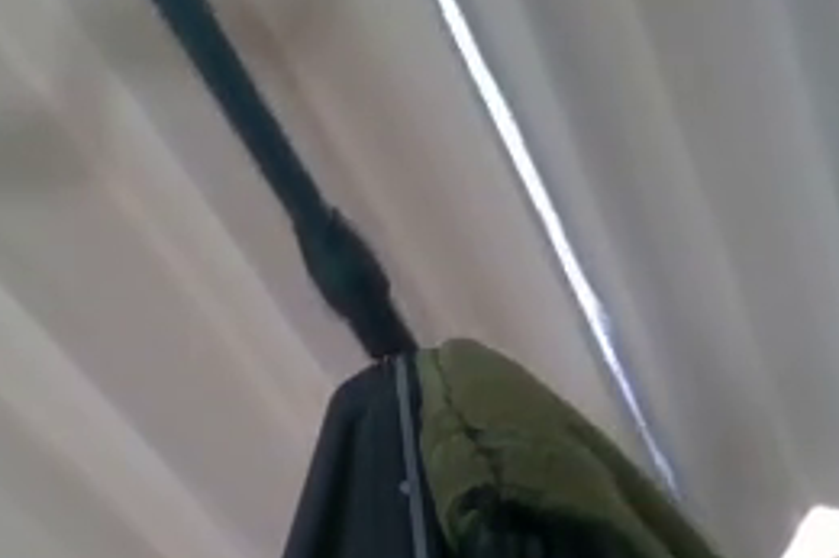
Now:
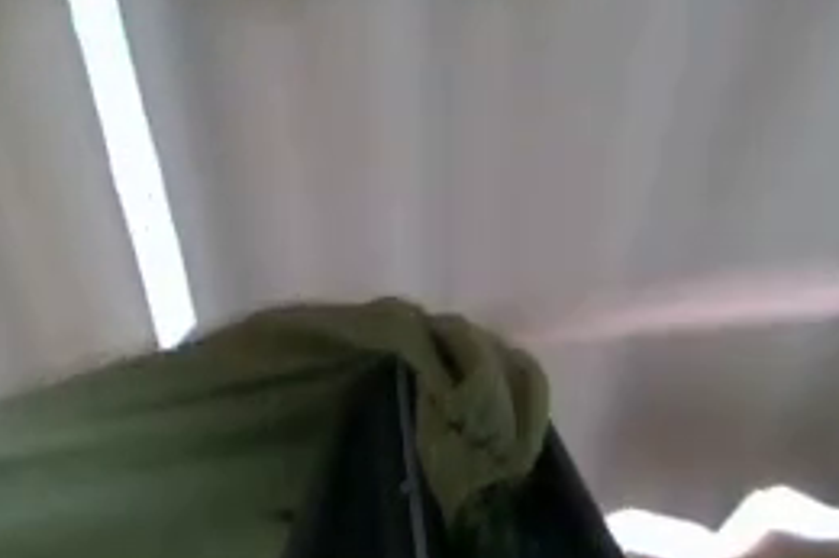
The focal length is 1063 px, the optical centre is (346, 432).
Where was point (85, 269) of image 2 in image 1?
[476, 217]
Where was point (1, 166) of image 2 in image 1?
[378, 136]
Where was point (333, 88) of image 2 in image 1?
out of view
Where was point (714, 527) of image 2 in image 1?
out of view
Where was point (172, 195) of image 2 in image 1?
[545, 109]
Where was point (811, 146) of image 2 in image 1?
out of view
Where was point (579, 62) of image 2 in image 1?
out of view
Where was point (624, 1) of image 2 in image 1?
out of view
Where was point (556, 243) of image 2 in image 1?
out of view
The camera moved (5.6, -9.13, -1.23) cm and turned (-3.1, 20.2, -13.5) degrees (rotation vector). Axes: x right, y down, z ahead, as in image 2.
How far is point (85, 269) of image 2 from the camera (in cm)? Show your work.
Match in image 1: (476, 217)
Lens distortion: small
Without the rotation = (476, 217) rotated by (3.1, -20.2, 13.5) degrees = (155, 146)
Shift in y = 146 - 269 = -123 px
Pixels from centre = 146 - 432 = -286 px
Depth = (focal length * move down - pixels from centre * move ahead) / shift = (1063 * (-9.13) - (-286) * (-1.23)) / (-123) = (-9705.19 - 351.78) / (-123) = -10056.97 / (-123) = 81.8 cm
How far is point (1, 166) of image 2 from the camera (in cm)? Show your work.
Match in image 1: (378, 136)
Lens distortion: small
Without the rotation = (378, 136) rotated by (3.1, -20.2, 13.5) degrees = (74, 30)
Shift in y = 30 - 166 = -136 px
Pixels from centre = 30 - 432 = -402 px
Depth = (focal length * move down - pixels from centre * move ahead) / shift = (1063 * (-9.13) - (-402) * (-1.23)) / (-136) = (-9705.19 - 494.46) / (-136) = -10199.65 / (-136) = 75.0 cm
